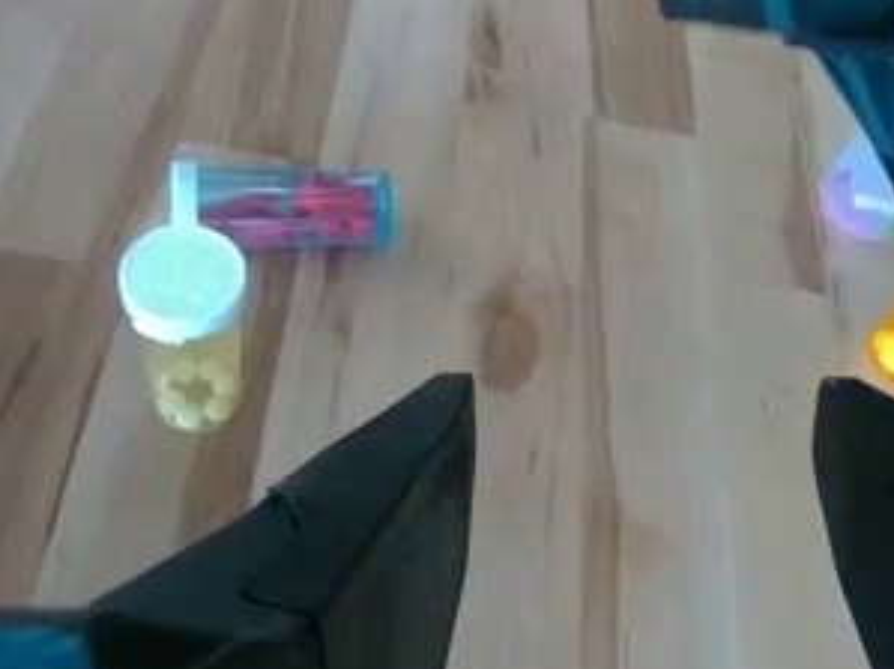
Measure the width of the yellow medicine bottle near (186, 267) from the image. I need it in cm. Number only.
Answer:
2.3
